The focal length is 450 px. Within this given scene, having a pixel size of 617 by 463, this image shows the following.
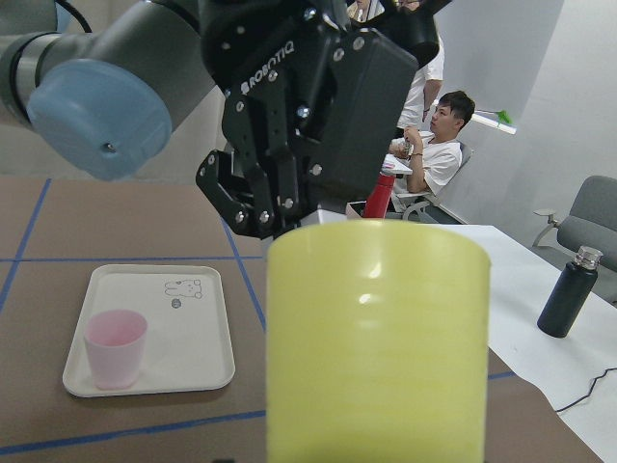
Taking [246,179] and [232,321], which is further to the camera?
[232,321]

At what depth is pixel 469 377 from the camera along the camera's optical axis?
0.138 metres

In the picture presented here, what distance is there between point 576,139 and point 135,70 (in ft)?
9.818

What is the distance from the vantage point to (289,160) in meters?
0.194

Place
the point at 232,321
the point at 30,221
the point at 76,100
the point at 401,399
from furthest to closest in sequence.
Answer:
the point at 30,221, the point at 232,321, the point at 76,100, the point at 401,399

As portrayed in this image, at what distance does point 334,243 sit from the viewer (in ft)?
0.456

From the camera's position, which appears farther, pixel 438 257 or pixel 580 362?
pixel 580 362

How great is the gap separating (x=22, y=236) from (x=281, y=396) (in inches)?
35.56

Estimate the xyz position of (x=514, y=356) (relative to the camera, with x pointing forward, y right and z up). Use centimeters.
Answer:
(98.1, 45.1, -27.8)

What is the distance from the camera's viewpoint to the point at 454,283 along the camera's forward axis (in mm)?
139

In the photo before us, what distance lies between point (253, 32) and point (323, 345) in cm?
15.4

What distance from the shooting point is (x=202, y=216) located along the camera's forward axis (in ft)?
3.578

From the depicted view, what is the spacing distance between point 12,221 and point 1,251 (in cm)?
12.2

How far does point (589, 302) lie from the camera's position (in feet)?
4.192

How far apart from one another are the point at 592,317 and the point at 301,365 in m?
1.321

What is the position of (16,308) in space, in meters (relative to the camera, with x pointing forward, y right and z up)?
(0.683, -0.450, -0.120)

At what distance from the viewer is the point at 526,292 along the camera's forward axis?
1.261 m

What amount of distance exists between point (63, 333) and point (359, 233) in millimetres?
658

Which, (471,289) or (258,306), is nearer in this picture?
(471,289)

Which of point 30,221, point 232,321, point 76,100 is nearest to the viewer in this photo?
point 76,100

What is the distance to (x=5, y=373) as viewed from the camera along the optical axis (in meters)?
0.570

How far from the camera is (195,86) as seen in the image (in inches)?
11.54

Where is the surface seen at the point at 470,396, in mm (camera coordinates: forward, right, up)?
(138, 50, -52)
